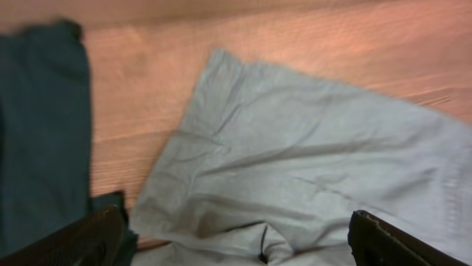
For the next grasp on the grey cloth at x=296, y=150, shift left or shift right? right
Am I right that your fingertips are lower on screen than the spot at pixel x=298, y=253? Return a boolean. false
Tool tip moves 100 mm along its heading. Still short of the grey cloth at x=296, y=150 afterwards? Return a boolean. true
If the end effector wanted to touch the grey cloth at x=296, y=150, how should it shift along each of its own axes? right: 87 mm / down: 104 mm / forward: 234 mm
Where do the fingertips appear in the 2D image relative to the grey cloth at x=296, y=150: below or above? below
